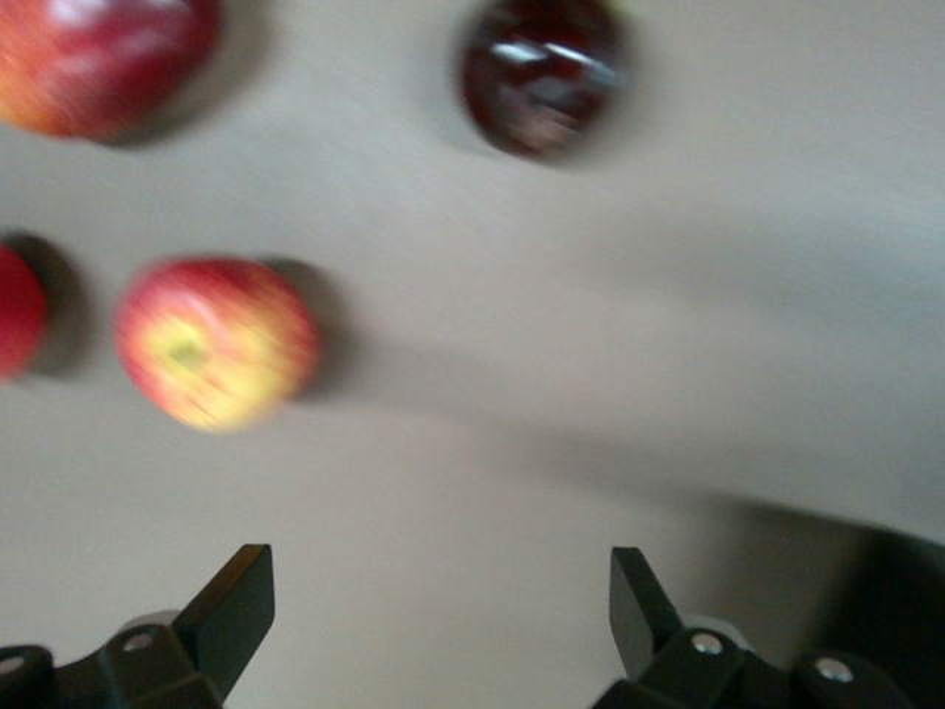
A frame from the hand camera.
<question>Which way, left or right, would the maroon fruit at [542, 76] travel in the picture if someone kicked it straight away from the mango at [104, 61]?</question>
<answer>right</answer>
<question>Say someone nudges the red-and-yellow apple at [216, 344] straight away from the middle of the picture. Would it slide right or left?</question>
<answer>left</answer>
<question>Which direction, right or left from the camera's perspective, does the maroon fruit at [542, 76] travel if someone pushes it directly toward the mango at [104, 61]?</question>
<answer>left</answer>
